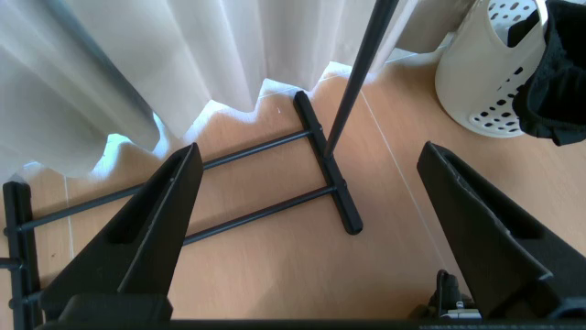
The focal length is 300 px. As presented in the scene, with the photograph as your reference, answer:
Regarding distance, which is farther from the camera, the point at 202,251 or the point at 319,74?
the point at 319,74

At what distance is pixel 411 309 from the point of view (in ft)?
2.29

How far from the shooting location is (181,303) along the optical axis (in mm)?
691

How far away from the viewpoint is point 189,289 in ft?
2.30

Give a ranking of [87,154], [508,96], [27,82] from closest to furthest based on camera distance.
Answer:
[27,82] → [508,96] → [87,154]

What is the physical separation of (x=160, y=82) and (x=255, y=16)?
0.23 metres

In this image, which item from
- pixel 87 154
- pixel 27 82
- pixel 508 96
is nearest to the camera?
pixel 27 82

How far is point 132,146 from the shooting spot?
81.3 centimetres

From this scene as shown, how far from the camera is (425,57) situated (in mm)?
925

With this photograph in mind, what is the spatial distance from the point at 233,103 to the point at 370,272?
545 millimetres

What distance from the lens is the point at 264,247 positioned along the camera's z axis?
2.410 ft

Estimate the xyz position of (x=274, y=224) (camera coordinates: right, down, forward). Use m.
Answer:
(-0.039, 0.151, 0.752)

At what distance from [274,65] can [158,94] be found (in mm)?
303

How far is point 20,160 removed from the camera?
2.370 feet

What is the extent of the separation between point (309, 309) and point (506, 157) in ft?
2.22

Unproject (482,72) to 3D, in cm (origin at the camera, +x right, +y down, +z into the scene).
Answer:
(43.4, -20.5, 67.2)

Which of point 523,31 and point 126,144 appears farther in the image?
point 126,144

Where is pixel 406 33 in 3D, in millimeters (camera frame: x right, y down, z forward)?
(322, -361, 828)

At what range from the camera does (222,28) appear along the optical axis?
52.1cm

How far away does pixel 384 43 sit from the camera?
75.7cm

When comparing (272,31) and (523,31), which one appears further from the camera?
(272,31)

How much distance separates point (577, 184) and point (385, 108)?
0.55 metres

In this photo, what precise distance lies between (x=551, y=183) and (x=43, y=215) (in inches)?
52.56
